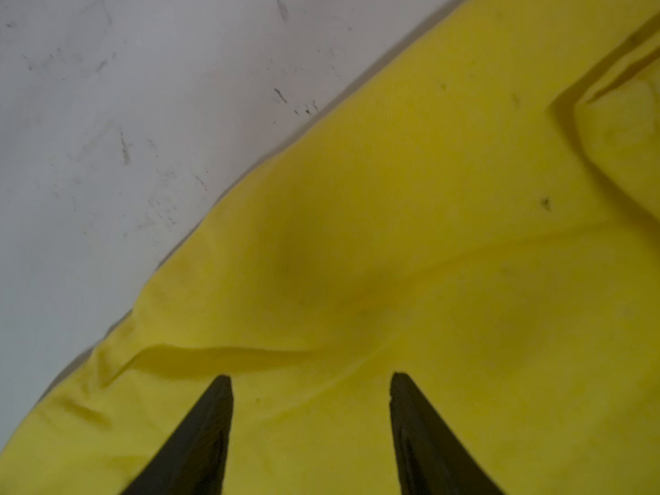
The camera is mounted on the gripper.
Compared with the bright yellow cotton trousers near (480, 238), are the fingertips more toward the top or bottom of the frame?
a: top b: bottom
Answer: b
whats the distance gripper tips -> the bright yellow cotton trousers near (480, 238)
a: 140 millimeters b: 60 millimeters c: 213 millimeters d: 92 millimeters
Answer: d
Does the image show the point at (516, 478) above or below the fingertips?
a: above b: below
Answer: b
